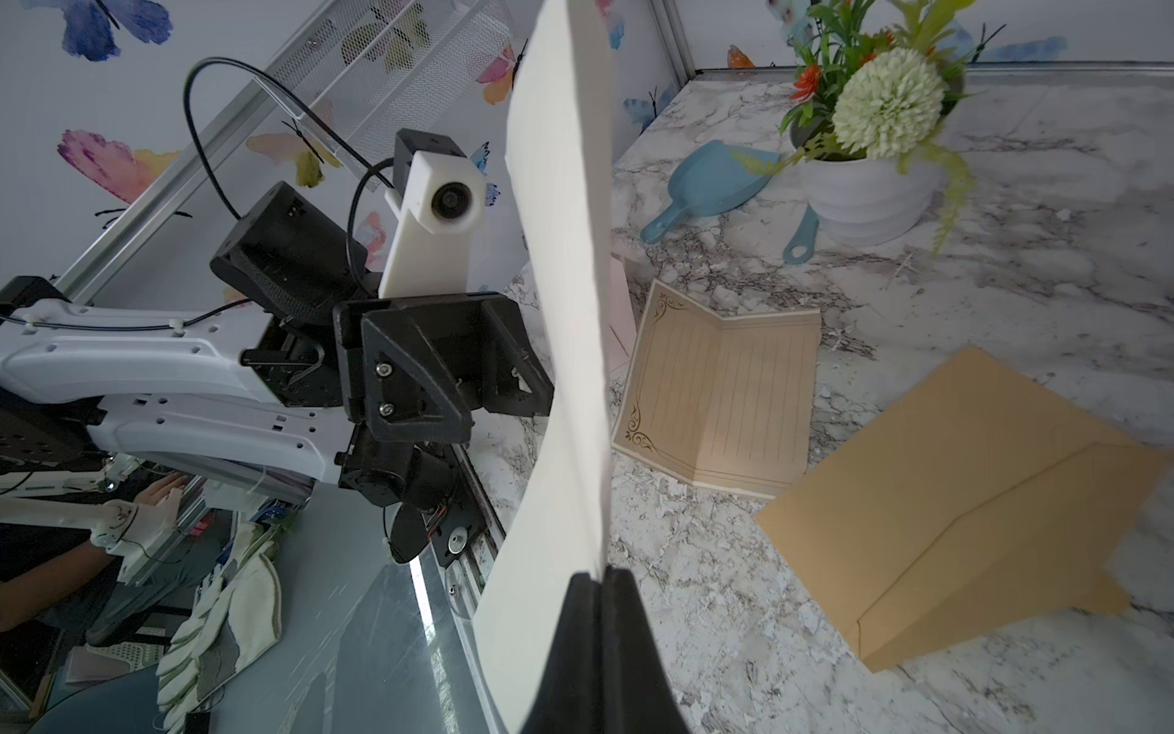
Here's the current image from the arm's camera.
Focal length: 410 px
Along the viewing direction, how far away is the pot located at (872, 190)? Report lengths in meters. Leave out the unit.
0.353
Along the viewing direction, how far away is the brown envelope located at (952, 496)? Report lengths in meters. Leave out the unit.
0.294
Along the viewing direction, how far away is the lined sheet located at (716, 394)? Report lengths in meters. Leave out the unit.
0.428
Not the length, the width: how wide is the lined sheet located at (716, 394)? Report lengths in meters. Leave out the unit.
0.171
